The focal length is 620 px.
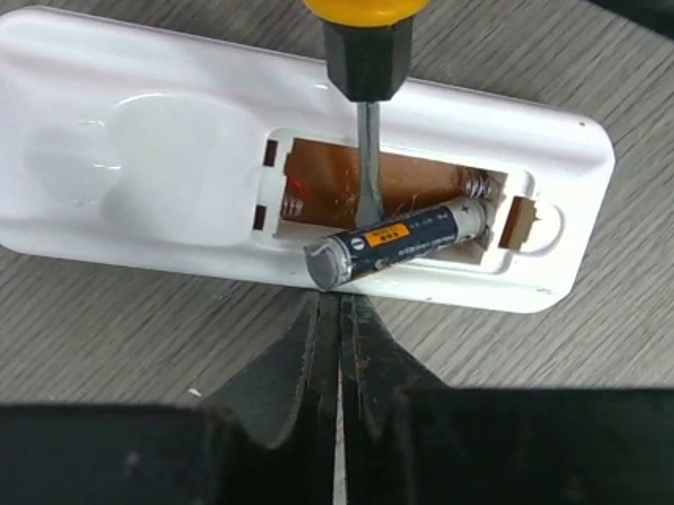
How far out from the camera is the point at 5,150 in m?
0.117

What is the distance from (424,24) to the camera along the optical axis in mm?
142

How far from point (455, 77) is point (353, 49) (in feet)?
0.221

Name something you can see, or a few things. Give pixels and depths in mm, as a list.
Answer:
- remote control (114,161): 120 mm

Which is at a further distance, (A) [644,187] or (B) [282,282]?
(A) [644,187]

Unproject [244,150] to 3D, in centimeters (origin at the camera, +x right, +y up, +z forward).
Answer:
(-1.8, 2.0, 12.3)

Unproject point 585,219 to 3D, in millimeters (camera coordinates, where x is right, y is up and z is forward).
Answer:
(56, 8, 139)

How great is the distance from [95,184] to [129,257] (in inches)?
0.66

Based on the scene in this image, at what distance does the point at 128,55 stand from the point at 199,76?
0.54 inches

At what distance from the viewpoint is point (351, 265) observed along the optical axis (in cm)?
11.7

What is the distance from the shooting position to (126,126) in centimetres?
11.8

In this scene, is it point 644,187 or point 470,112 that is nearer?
point 470,112

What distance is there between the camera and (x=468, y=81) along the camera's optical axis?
0.147m

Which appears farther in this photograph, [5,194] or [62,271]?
[62,271]

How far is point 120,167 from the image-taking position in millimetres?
121

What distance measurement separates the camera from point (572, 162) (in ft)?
0.440

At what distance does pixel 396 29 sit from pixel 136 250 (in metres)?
0.073

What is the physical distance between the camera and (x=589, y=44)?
0.491ft
